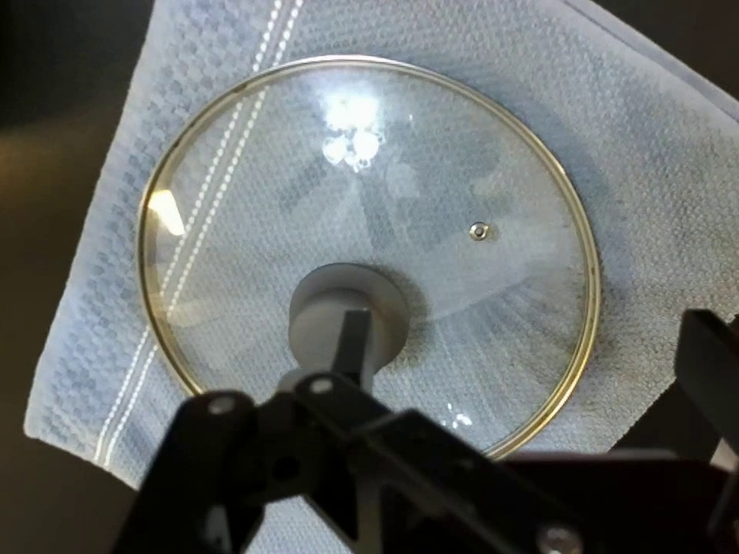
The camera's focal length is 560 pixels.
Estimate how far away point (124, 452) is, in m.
0.396
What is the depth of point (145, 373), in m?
0.370
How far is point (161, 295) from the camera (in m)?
0.345
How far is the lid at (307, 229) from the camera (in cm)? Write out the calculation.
Physical size ≈ 25.9 cm
Edges: (146, 196), (598, 290)
Apparent size = √((598 - 146)² + (290 - 196)²) = 462 px
Depth = focal length × physical size / apparent size = 560 × 25.9 / 462 = 31.4 cm
